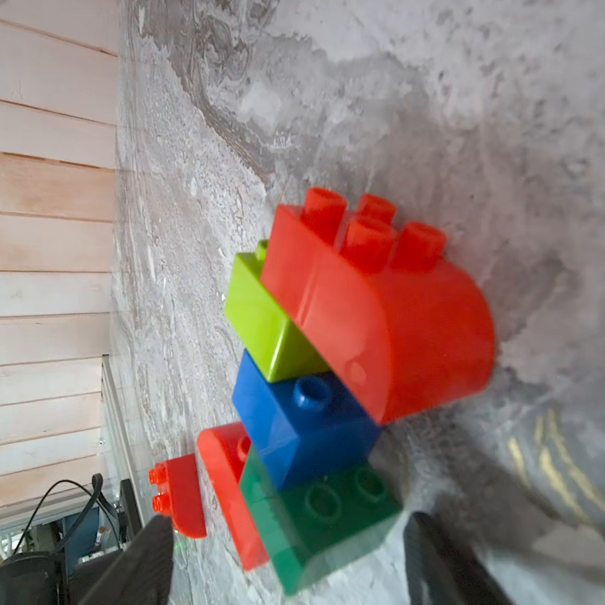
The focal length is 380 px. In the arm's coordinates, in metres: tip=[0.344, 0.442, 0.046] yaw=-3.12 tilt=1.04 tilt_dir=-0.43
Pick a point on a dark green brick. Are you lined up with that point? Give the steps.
Dark green brick: pixel (326, 508)
Going straight down, the gripper lands at: (294, 536)
Error right in the image ≈ 0.006 m
Error up in the image ≈ 0.008 m
Image right, in the arm's axes = (cos(yaw), sin(yaw)) = (cos(-3.12), sin(-3.12)) = (-1.000, -0.022)
Image up, in the arm's axes = (-sin(yaw), cos(yaw)) = (0.022, -1.000)
Move = error right × image right + error up × image up = 0.006 × (-1.000, -0.022) + 0.008 × (0.022, -1.000) = (-0.006, -0.008) m
Goal = tip + move = (0.344, 0.442) + (-0.006, -0.008) = (0.338, 0.434) m
Length of the move = √((-0.006)² + (-0.008)²) = 0.010 m
Lined up (within 0.02 m)? 0.010 < 0.02, so yes
